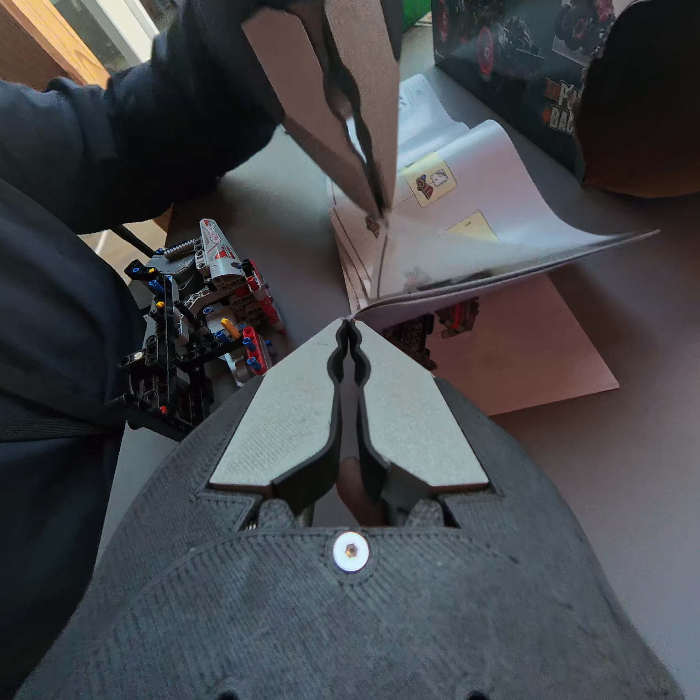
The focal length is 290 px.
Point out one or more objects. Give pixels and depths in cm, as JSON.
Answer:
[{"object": "dark set box", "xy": [511, 45], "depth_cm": 21.2}, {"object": "instruction booklet", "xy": [473, 212], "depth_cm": 20.1}, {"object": "grey counter", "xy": [606, 492], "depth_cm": 13.0}]

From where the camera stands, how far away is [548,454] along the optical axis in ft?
0.468

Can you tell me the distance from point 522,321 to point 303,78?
170 millimetres

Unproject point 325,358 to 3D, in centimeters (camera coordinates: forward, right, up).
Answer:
(10.5, -0.9, -0.3)

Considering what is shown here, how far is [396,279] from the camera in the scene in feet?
0.679

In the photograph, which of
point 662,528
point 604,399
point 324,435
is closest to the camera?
point 324,435

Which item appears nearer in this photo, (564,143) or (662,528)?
(662,528)

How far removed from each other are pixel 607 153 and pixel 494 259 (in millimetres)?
106

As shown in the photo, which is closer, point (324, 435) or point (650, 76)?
point (324, 435)

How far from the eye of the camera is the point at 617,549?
12.1cm

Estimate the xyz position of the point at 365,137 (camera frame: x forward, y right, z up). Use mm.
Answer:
(145, 8, 105)

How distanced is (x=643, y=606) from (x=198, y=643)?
162mm

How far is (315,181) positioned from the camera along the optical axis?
1.011 feet

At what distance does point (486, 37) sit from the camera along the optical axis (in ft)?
0.770

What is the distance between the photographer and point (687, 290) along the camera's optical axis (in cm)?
15.4

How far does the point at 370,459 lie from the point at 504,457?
0.105 ft

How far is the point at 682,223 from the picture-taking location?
170mm

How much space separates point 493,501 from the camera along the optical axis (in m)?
0.062
